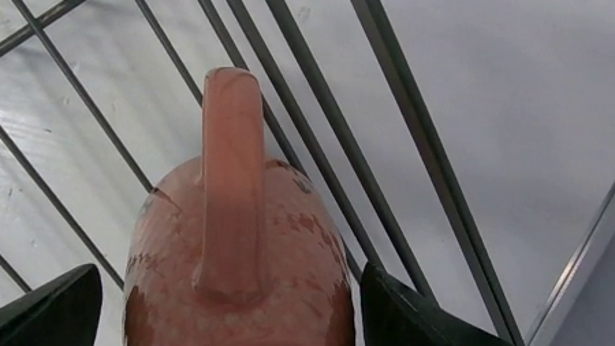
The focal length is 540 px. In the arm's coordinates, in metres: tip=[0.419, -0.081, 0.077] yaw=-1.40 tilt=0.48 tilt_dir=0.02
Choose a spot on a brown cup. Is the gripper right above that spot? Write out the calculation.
Brown cup: at (241, 317)
Spot straight below the gripper: (228, 278)
Error right in the picture ≈ 0.002 m
Error up in the picture ≈ 0.015 m, ignoring height (the point only appears below the landing spot because of the viewpoint)
Picture right, in the arm's axes = (cos(yaw), sin(yaw)) = (cos(-1.40), sin(-1.40)) = (0.170, -0.985)
Picture up, in the arm's axes = (-sin(yaw), cos(yaw)) = (0.985, 0.170)
Move = error right × picture right + error up × picture up = 0.002 × (0.170, -0.985) + 0.015 × (0.985, 0.170) = (0.015, 0.001) m
Goal = tip + move = (0.419, -0.081) + (0.015, 0.001) = (0.434, -0.080) m
Length of the move = √(0.015² + 0.001²) = 0.015 m
Lined up (within 0.02 m)? 0.015 < 0.02, so yes
